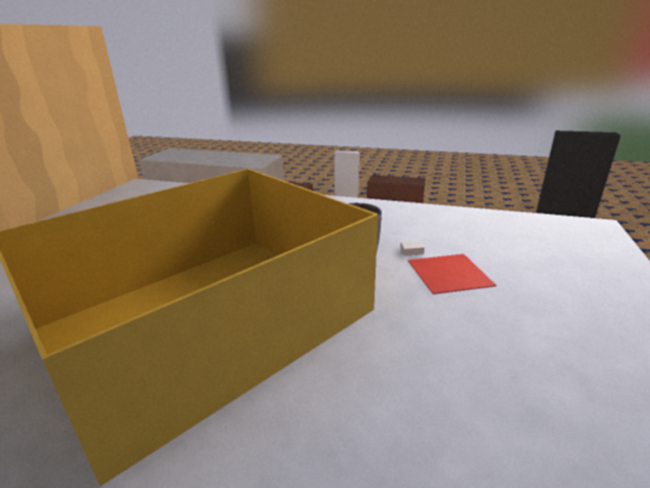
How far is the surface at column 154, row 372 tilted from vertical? 0 degrees
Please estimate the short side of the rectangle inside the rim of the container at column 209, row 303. 0.292 m
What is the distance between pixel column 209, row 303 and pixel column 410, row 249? 0.431 m
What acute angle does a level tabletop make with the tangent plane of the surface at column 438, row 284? 0 degrees
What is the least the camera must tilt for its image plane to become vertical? 27 degrees
